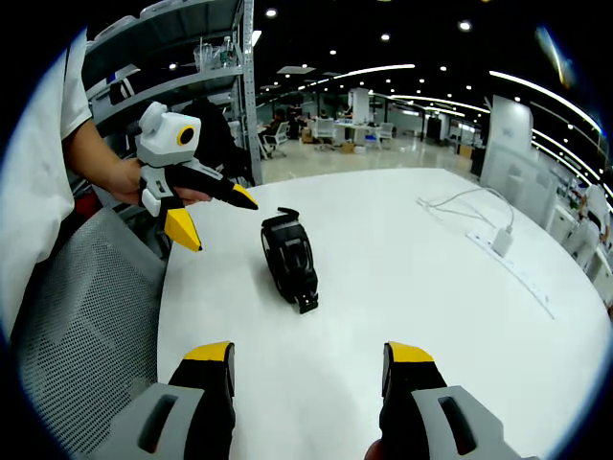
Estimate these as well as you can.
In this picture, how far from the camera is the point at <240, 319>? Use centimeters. 21
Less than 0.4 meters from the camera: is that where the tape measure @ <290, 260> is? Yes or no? Yes.
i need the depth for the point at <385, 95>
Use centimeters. 421
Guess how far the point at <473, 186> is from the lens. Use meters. 0.59
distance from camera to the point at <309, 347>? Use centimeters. 18
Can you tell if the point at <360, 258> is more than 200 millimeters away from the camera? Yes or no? Yes.
